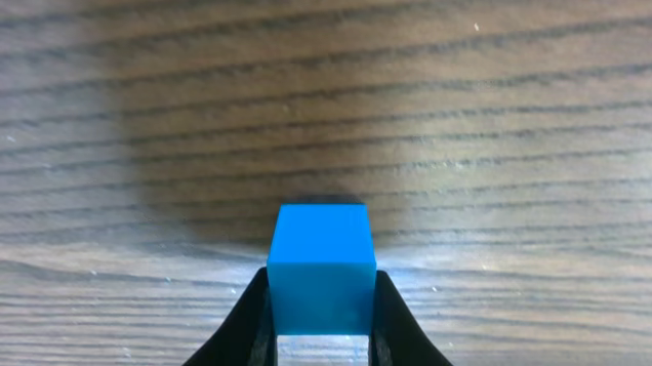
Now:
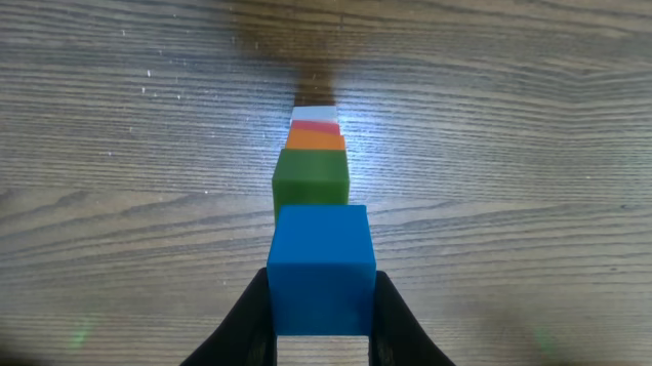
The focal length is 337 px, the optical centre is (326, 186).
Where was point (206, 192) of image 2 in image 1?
out of view
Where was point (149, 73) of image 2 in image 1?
out of view
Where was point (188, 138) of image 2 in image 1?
out of view
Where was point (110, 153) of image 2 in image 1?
out of view
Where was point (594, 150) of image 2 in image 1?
out of view
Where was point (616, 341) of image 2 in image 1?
out of view
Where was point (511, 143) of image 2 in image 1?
out of view
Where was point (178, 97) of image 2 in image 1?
out of view
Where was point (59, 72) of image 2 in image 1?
out of view
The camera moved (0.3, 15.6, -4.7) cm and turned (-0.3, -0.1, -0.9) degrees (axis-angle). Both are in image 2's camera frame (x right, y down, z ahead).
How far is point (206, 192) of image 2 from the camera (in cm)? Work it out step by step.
Same point in image 1: out of view, so can't triangulate
Estimated depth ≈ 22.8 cm
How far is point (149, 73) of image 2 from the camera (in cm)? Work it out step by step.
Same point in image 1: out of view, so can't triangulate
Estimated depth ≈ 19.2 cm
